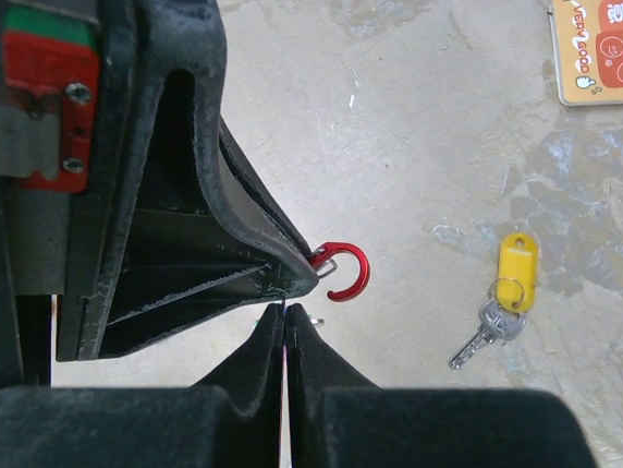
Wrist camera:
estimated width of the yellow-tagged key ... 2.2 cm.
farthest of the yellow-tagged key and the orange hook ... The yellow-tagged key.
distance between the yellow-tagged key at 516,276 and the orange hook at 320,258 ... 15.6 cm.
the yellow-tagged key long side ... 4.9 cm.
